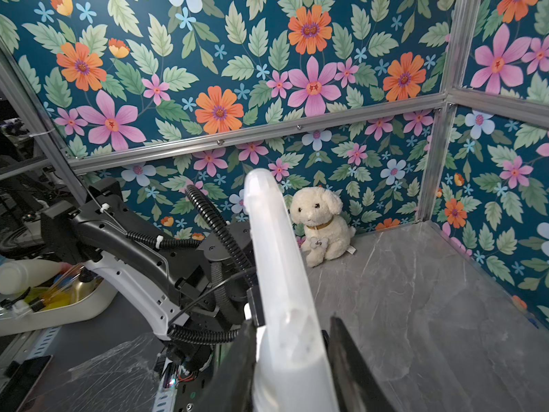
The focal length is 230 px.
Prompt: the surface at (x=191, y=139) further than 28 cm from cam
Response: Yes.

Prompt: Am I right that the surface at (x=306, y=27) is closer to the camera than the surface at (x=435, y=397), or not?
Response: No.

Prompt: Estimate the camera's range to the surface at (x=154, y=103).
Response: 56.4 cm or so.

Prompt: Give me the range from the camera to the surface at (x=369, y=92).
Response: The depth is 59.7 cm.

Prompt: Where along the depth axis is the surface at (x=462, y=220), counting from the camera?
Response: I'd say 66.6 cm.

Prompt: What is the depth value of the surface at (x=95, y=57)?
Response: About 50.6 cm from the camera.

